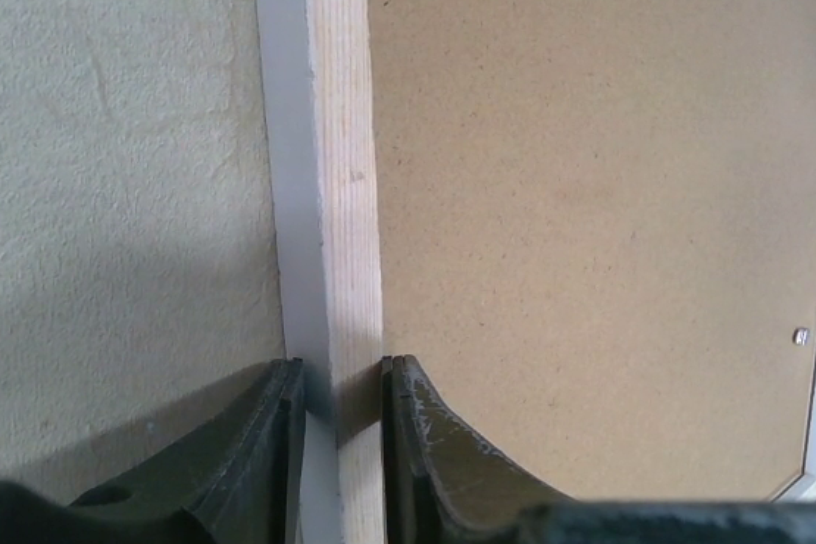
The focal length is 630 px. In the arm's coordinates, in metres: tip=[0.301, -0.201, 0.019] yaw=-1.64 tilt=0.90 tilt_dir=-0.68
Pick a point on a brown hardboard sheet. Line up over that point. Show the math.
Brown hardboard sheet: at (613, 40)
Spot straight below the gripper: (345, 370)
Error right in the picture ≈ 0.106 m
Error up in the picture ≈ 0.089 m
Picture right, in the arm's axes = (cos(yaw), sin(yaw)) = (cos(-1.64), sin(-1.64)) = (-0.069, -0.998)
Picture up, in the arm's axes = (-sin(yaw), cos(yaw)) = (0.998, -0.069)
Move = error right × picture right + error up × picture up = 0.106 × (-0.069, -0.998) + 0.089 × (0.998, -0.069) = (0.082, -0.112) m
Goal = tip + move = (0.301, -0.201) + (0.082, -0.112) = (0.383, -0.313) m
Length of the move = √(0.082² + (-0.112)²) = 0.139 m
Lined up before moving (within 0.02 m)? 0.139 ≥ 0.02, so no
